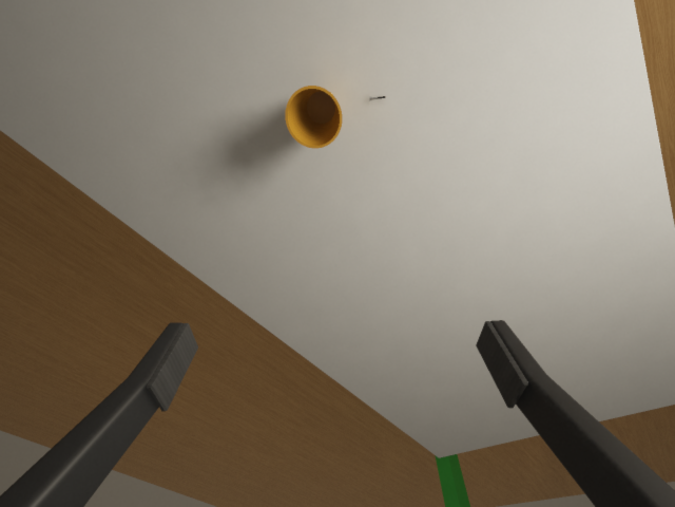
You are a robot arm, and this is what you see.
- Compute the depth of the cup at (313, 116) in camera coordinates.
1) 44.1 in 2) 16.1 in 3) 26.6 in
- 2
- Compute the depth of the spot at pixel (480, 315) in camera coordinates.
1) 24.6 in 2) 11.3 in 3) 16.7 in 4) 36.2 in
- 1
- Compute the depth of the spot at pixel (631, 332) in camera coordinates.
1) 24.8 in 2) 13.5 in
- 1
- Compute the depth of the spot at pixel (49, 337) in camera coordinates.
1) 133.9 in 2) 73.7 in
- 2
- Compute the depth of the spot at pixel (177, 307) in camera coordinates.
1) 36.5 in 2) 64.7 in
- 2
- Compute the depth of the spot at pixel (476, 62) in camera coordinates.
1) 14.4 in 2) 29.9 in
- 1
